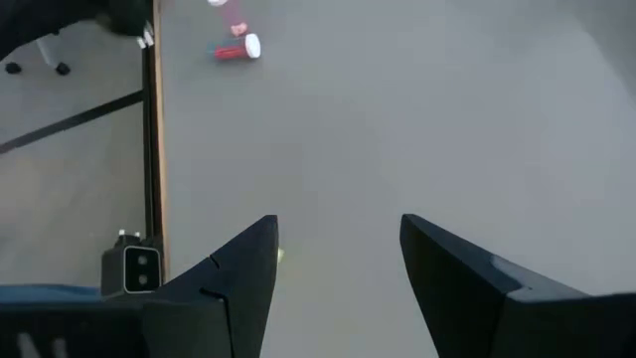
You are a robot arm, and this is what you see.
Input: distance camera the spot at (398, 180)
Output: Depth: 30.2 centimetres.
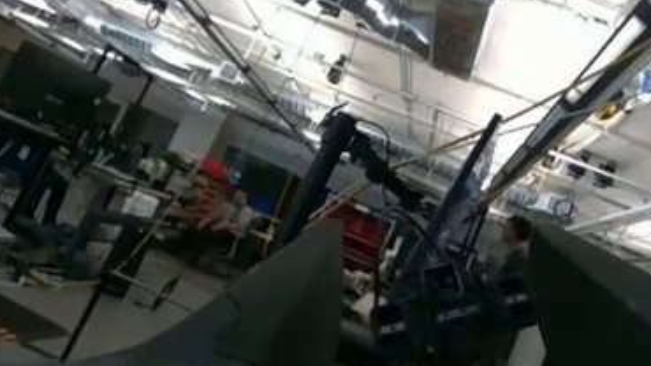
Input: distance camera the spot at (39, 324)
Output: Depth: 295.0 centimetres.
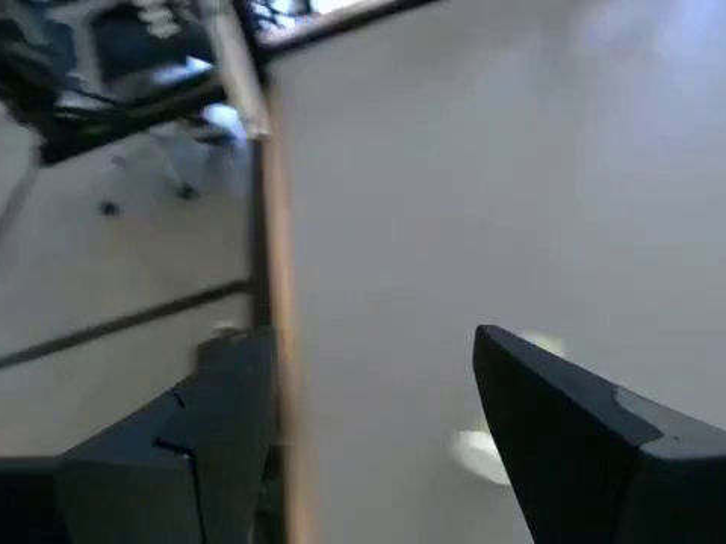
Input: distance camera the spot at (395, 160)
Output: Depth: 37.6 centimetres.
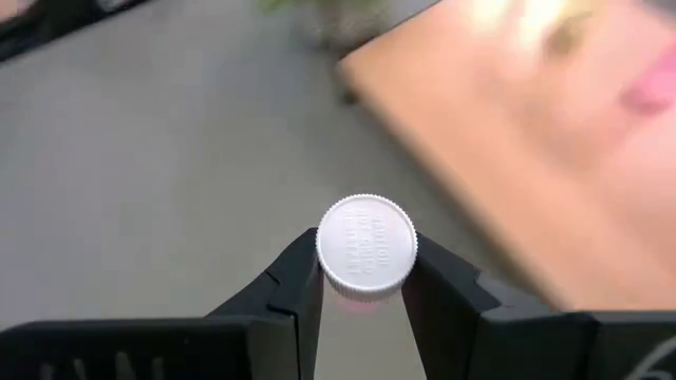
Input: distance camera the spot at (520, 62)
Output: Depth: 23.2 centimetres.
